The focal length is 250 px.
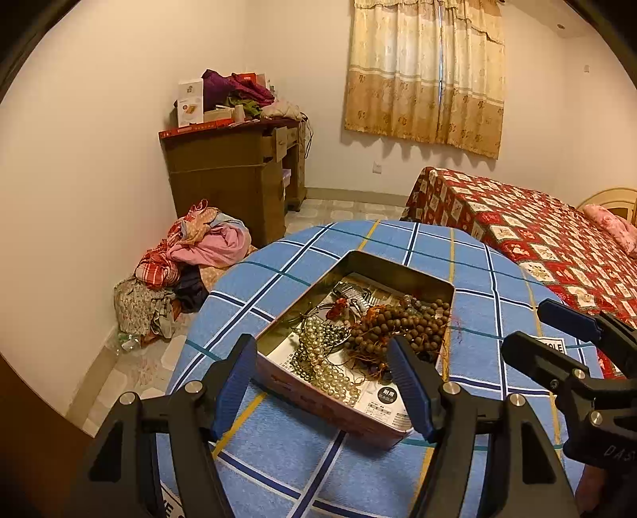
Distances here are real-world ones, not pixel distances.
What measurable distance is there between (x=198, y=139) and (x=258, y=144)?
330mm

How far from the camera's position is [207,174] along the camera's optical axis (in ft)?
3.602

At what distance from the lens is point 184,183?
1.128 m

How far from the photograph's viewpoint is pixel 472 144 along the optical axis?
169.6 centimetres

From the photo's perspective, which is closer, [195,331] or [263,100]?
[195,331]

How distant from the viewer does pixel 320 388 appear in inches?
8.20

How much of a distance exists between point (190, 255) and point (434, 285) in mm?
1036

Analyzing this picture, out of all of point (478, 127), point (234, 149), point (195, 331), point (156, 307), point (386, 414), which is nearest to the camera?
point (386, 414)

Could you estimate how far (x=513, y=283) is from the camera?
33.1cm

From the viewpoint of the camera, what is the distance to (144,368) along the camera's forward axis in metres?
0.786

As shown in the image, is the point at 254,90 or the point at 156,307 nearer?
the point at 156,307

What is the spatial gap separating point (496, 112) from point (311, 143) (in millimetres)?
1819

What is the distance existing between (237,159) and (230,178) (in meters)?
0.108

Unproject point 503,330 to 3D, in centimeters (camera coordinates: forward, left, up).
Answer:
(26.2, -25.1, -7.6)

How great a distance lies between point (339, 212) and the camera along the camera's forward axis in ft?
6.852

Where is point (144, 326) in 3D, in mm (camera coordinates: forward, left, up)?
(843, 763, -223)

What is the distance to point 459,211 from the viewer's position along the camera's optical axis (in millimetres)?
805
